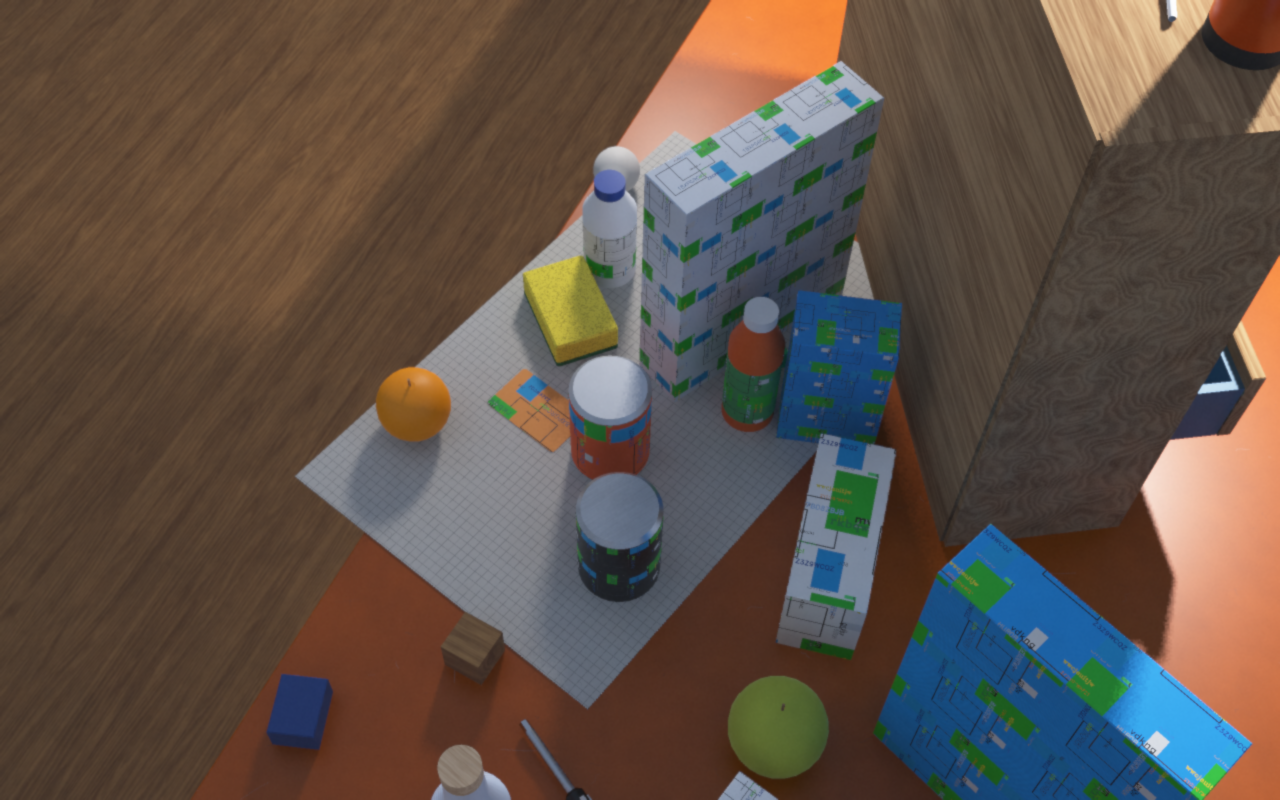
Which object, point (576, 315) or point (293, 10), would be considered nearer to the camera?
point (576, 315)

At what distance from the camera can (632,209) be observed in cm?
145.7

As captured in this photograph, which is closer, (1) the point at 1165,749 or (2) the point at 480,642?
(1) the point at 1165,749

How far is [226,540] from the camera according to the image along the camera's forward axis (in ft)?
7.322

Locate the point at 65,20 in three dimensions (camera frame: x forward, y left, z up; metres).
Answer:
(2.820, 1.075, 0.710)

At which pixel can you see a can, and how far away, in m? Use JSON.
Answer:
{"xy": [619, 536], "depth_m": 1.250}

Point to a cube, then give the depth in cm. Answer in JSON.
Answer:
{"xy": [473, 648], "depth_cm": 127.2}

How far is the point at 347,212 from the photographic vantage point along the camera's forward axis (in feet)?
8.457

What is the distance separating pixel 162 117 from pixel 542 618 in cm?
171.1

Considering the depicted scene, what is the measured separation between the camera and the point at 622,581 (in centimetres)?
129.8

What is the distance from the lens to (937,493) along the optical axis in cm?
136.9

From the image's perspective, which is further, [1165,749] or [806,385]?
[806,385]

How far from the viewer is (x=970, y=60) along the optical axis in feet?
3.784

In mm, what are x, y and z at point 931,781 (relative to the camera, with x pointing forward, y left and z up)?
(1241, -240, -314)

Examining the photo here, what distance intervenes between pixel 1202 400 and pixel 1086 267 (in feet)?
0.940

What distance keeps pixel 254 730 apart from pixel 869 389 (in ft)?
1.991

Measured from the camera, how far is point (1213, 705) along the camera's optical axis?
51.00 inches

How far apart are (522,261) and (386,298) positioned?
23.4cm

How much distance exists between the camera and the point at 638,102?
272.9cm
